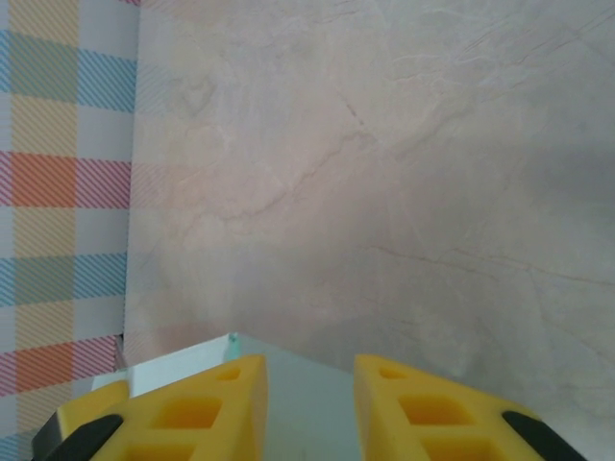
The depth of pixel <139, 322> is 59 centimetres.
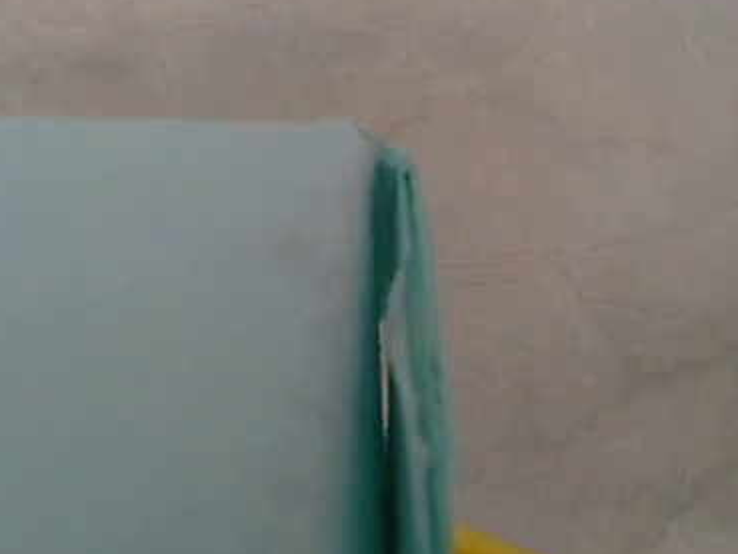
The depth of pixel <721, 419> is 21 centimetres.
